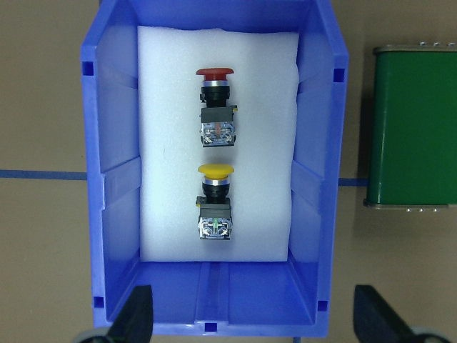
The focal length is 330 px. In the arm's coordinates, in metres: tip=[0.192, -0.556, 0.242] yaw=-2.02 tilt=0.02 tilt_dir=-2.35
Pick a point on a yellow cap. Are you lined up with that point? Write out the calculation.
Yellow cap: at (215, 171)
Going straight down, the gripper lands at: (238, 200)
Gap right in the image ≈ -0.025 m
Gap up in the image ≈ 0.037 m
Image right, in the arm's axes = (cos(yaw), sin(yaw)) = (cos(-2.02), sin(-2.02)) = (-0.434, -0.901)
Image up, in the arm's axes = (-sin(yaw), cos(yaw)) = (0.901, -0.434)
Move = gap right * image right + gap up * image up = -0.025 * (-0.434, -0.901) + 0.037 * (0.901, -0.434) = (0.044, 0.006) m
Goal = tip + move = (0.192, -0.556) + (0.044, 0.006) = (0.236, -0.550) m
Length of the move = sqrt(0.044^2 + 0.006^2) = 0.044 m
Lined up (within 0.02 m)? 0.044 >= 0.02, so no
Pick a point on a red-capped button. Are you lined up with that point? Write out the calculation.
Red-capped button: at (213, 74)
Going straight down, the gripper lands at: (238, 200)
Gap right in the image ≈ -0.025 m
Gap up in the image ≈ 0.132 m
Image right, in the arm's axes = (cos(yaw), sin(yaw)) = (cos(-2.02), sin(-2.02)) = (-0.434, -0.901)
Image up, in the arm's axes = (-sin(yaw), cos(yaw)) = (0.901, -0.434)
Move = gap right * image right + gap up * image up = -0.025 * (-0.434, -0.901) + 0.132 * (0.901, -0.434) = (0.130, -0.035) m
Goal = tip + move = (0.192, -0.556) + (0.130, -0.035) = (0.322, -0.591) m
Length of the move = sqrt(0.130^2 + (-0.035)^2) = 0.135 m
Lined up (within 0.02 m)? 0.135 >= 0.02, so no
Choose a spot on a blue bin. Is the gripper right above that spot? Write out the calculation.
Blue bin: at (202, 298)
Going straight down, the gripper lands at: (238, 200)
Gap right in the image ≈ -0.039 m
Gap up in the image ≈ -0.082 m
Image right, in the arm's axes = (cos(yaw), sin(yaw)) = (cos(-2.02), sin(-2.02)) = (-0.434, -0.901)
Image up, in the arm's axes = (-sin(yaw), cos(yaw)) = (0.901, -0.434)
Move = gap right * image right + gap up * image up = -0.039 * (-0.434, -0.901) + (-0.082) * (0.901, -0.434) = (-0.057, 0.071) m
Goal = tip + move = (0.192, -0.556) + (-0.057, 0.071) = (0.135, -0.485) m
Length of the move = sqrt((-0.057)^2 + 0.071^2) = 0.091 m
Lined up (within 0.02 m)? 0.091 >= 0.02, so no
